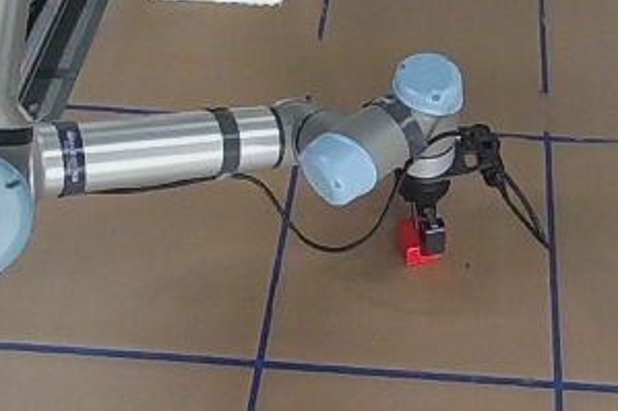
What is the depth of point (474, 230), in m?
1.145
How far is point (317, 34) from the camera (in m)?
1.369
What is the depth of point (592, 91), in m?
1.296
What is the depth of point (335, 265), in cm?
110.9
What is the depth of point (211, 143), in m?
0.829
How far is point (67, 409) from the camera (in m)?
0.988
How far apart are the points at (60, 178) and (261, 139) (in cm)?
21.2
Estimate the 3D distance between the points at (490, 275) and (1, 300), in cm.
69.4
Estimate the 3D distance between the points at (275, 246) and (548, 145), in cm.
46.0
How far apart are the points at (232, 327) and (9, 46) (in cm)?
57.2
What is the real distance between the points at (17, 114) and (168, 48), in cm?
77.7
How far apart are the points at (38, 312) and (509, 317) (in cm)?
65.6
